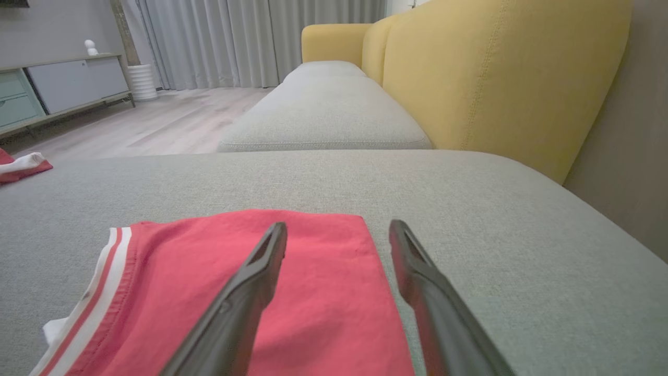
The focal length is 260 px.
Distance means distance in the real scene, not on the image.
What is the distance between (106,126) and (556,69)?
274.3 cm

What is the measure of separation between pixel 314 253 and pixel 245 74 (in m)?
3.850

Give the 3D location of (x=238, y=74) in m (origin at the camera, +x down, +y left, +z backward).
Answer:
(-1.788, 1.276, -3.380)

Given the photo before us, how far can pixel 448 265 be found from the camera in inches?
8.65

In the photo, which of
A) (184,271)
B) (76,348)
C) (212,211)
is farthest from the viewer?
(212,211)

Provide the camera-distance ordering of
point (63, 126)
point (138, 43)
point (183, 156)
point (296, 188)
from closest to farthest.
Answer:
1. point (296, 188)
2. point (183, 156)
3. point (63, 126)
4. point (138, 43)

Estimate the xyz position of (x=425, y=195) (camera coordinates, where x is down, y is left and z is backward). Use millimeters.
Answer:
(-16, -110, -311)

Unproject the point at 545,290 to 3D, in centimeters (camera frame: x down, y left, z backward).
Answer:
(6.5, -16.8, -19.9)

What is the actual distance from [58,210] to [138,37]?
12.756 ft

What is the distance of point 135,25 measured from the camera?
9.456 ft

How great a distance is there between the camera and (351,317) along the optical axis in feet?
0.503

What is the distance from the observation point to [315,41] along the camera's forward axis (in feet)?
8.082

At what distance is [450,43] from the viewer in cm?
60.0

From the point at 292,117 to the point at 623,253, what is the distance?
2.208 ft

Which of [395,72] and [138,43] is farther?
[138,43]

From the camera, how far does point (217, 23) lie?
3.064 meters

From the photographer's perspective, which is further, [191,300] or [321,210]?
[321,210]

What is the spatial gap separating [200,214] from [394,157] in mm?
297

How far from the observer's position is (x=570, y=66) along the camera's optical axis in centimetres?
47.4

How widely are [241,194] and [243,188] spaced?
0.016 m

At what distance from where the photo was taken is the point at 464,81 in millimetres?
552

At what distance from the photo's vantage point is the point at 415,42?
869 millimetres
